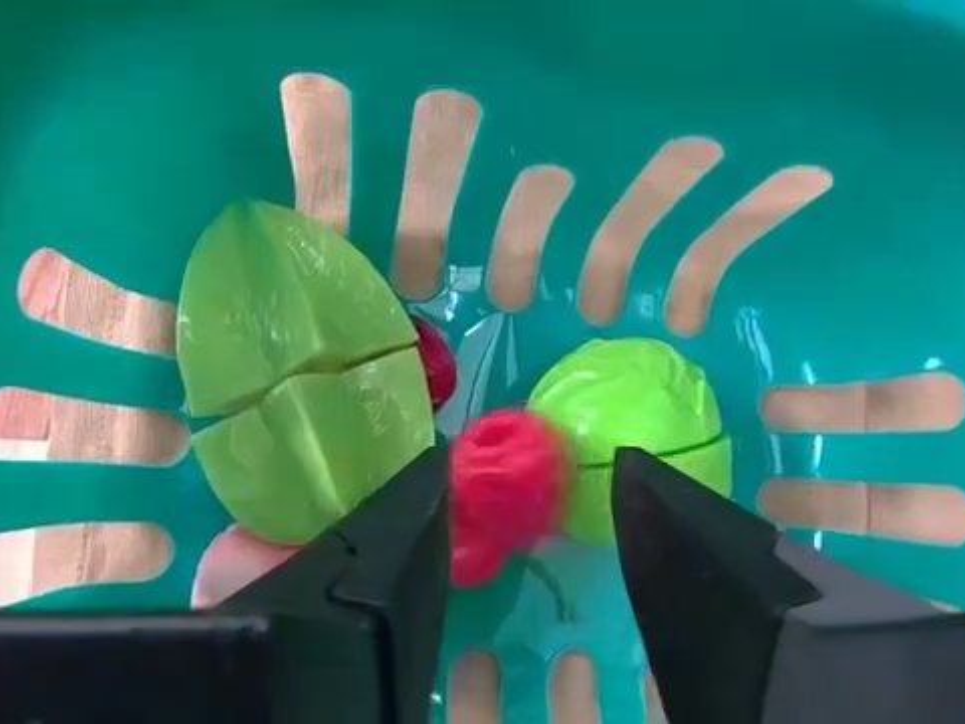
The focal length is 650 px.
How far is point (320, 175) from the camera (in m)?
0.149
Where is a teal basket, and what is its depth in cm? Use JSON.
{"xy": [883, 182], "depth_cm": 13.5}
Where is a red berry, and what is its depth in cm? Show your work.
Location: (507, 479)
Edges: (509, 409), (512, 554)
Size in pixels = √((512 − 509)² + (554 − 409)²) = 145 px
Actual size ≈ 3.0 cm
Depth = focal length × actual size / size in pixels = 650 × 3.0 / 145 = 13.4 cm
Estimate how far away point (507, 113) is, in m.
0.131
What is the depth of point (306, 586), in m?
0.061
